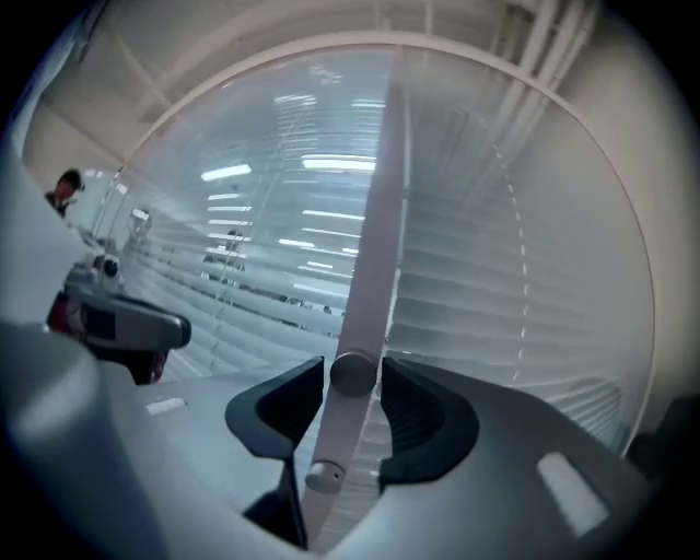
Q1. Say how far the surface at (469, 296) is from the round grey knob @ (353, 373).
A1. 12.7 cm

Q2. how far apart the surface at (396, 294) and the surface at (211, 333)
A2. 22.0 cm

Q3. Is it the round grey knob @ (353, 373) or the surface at (469, 296) that's farther from the camera?
A3. The surface at (469, 296)

Q4. Depth reading at the surface at (211, 333)?
A4. 16.2 cm

Q5. Depth to the surface at (350, 268), please.
A5. 15.9 cm

